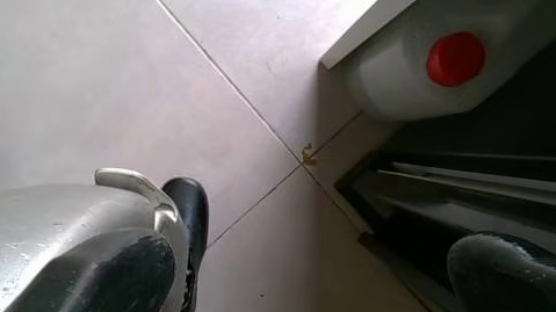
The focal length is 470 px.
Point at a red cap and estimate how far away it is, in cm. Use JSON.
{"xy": [475, 48], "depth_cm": 37.6}
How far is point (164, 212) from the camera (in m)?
0.35
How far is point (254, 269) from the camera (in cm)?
64.5
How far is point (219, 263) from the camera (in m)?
0.64
